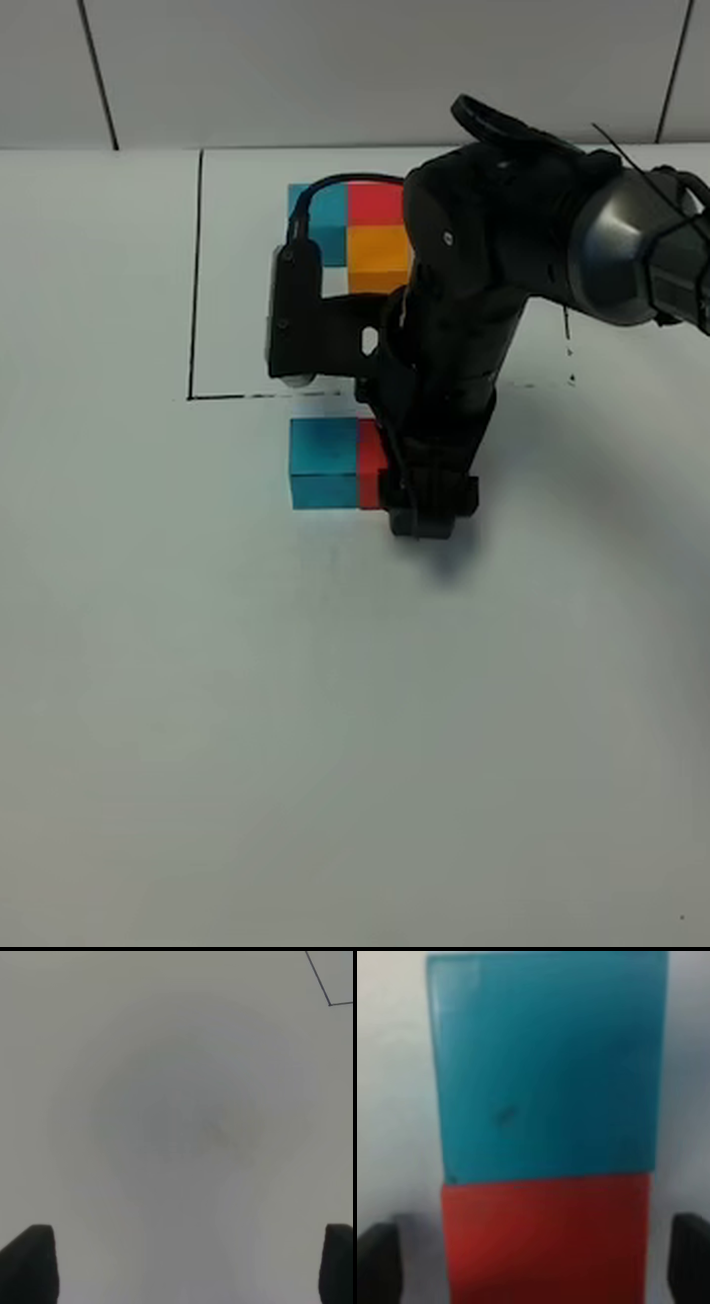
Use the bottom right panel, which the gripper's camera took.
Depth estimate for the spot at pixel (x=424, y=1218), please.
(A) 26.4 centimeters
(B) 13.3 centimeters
(B) 13.3 centimeters
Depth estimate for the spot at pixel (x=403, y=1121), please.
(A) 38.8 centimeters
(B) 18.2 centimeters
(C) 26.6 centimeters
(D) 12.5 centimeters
(D) 12.5 centimeters
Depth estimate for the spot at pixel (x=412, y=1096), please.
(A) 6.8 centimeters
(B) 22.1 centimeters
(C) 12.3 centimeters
(C) 12.3 centimeters
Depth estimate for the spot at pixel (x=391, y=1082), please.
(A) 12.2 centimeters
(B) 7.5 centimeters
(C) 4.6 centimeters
(A) 12.2 centimeters
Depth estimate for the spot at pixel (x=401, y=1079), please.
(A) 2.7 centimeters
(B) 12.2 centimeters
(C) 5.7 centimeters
(B) 12.2 centimeters
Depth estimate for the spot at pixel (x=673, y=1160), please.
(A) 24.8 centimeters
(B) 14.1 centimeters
(B) 14.1 centimeters
